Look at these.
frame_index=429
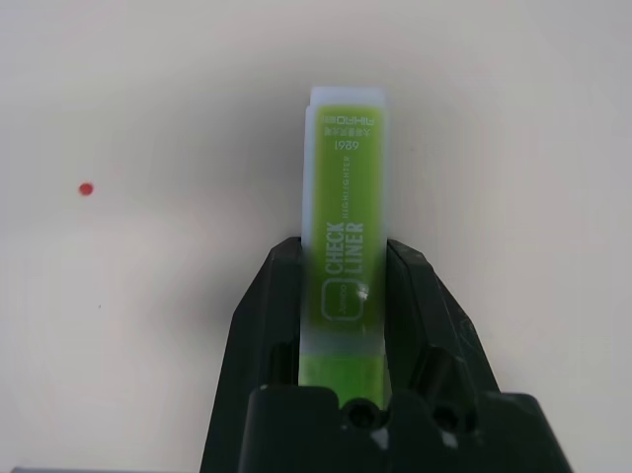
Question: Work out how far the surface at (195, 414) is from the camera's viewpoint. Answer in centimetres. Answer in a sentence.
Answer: The distance between the camera and the surface at (195, 414) comes out to 11.7 cm.

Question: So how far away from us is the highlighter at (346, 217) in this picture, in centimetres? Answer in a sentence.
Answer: From the lens, the highlighter at (346, 217) is about 10.3 cm away.

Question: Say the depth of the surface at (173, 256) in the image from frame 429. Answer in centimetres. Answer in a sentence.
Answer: The scene depth at the surface at (173, 256) in the image from frame 429 is 12.0 cm.

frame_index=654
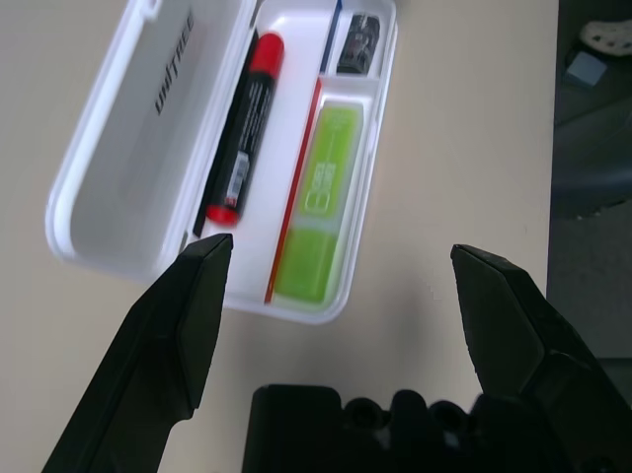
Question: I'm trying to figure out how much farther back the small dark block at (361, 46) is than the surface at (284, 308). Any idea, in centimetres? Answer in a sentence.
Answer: Taking the surface at (284, 308) as the reference, the small dark block at (361, 46) is farther away by 3.4 cm.

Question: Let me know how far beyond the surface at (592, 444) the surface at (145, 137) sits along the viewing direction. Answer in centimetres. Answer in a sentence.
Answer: Taking the surface at (592, 444) as the reference, the surface at (145, 137) is farther away by 9.6 cm.

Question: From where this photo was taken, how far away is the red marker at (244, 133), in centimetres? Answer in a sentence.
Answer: The distance from the camera to the red marker at (244, 133) is 21.6 cm.

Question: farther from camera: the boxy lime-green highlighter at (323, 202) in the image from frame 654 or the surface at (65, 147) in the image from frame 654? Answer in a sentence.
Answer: Ranking the boxy lime-green highlighter at (323, 202) in the image from frame 654 and the surface at (65, 147) in the image from frame 654 by depth, the farther comes out as the surface at (65, 147) in the image from frame 654.

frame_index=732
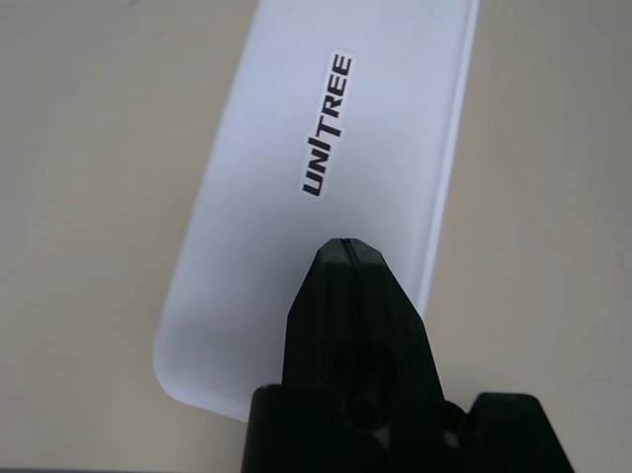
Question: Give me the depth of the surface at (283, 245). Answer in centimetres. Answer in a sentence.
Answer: The distance between the camera and the surface at (283, 245) comes out to 14.5 cm.

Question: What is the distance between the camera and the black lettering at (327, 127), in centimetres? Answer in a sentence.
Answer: From the lens, the black lettering at (327, 127) is about 15.8 cm away.

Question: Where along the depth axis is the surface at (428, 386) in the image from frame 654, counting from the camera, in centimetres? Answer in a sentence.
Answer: The distance between the camera and the surface at (428, 386) in the image from frame 654 comes out to 17.3 cm.

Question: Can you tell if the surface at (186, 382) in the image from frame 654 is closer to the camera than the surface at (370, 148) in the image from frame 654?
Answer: Yes.

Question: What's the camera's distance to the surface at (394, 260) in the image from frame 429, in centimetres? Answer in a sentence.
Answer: The distance from the camera to the surface at (394, 260) in the image from frame 429 is 10.3 cm.

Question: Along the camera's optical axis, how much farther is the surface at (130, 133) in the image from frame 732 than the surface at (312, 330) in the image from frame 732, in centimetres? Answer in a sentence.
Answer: Relative to the camera, the surface at (130, 133) in the image from frame 732 is deeper than the surface at (312, 330) in the image from frame 732 by 7.9 cm.

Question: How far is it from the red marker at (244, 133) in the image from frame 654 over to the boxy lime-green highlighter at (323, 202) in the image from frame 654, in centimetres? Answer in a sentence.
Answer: The real-world distance between the red marker at (244, 133) in the image from frame 654 and the boxy lime-green highlighter at (323, 202) in the image from frame 654 is approximately 6.2 cm.

